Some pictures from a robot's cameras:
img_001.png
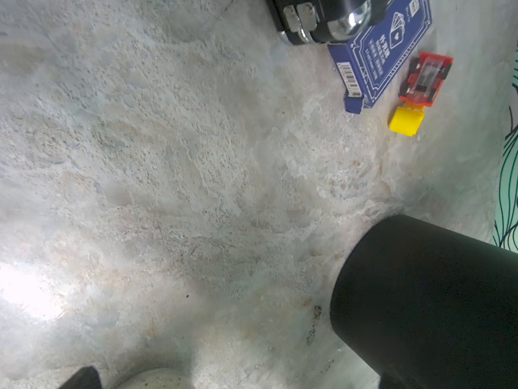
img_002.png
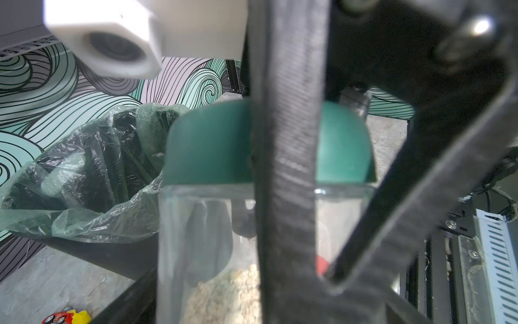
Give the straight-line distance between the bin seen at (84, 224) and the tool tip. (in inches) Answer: 5.9 inches
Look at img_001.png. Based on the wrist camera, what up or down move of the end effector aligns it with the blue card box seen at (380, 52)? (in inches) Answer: 3.7 inches up
